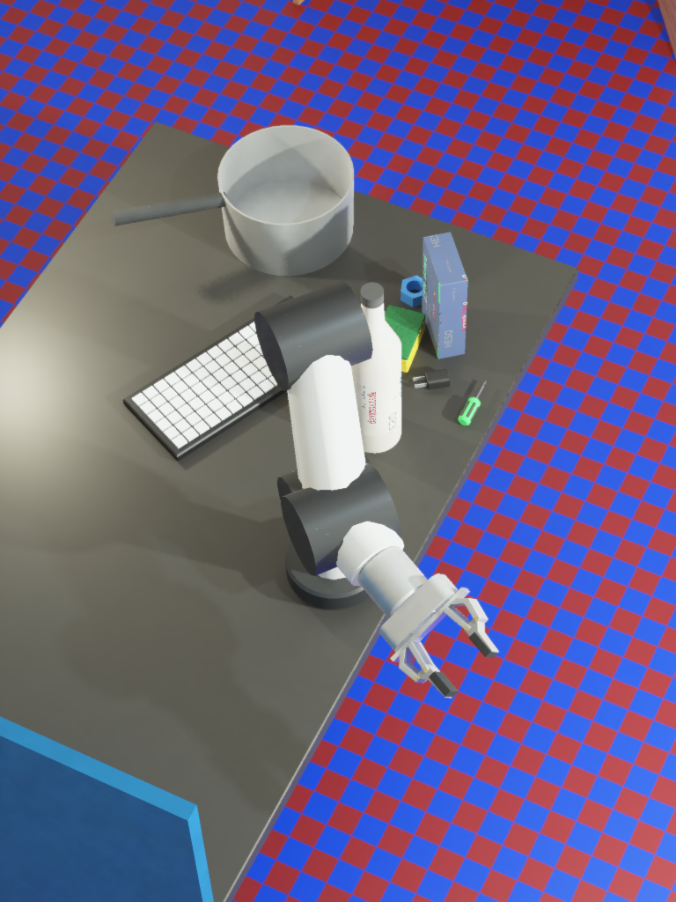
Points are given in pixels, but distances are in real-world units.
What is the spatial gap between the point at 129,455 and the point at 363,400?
34.8 centimetres

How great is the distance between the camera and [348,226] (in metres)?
3.058

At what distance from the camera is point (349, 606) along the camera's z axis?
2.713m

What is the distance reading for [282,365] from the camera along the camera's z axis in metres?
2.359

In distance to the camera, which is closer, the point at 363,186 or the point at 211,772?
the point at 211,772

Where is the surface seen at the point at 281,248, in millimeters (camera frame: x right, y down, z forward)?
(-83, -295, 3008)

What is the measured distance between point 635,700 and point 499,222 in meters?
1.046

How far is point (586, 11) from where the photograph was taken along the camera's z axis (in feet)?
13.951

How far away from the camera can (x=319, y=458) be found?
2.353 m

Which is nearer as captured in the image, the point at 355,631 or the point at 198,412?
the point at 355,631

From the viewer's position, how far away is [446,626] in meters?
3.396

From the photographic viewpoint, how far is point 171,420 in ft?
9.466

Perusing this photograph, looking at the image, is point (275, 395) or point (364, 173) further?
point (364, 173)

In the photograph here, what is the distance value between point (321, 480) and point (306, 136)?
89.5 centimetres

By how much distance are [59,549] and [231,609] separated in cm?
25.4

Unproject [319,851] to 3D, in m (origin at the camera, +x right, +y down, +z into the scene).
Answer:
(-0.028, 0.614, 3.166)

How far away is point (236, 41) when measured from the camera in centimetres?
422.4
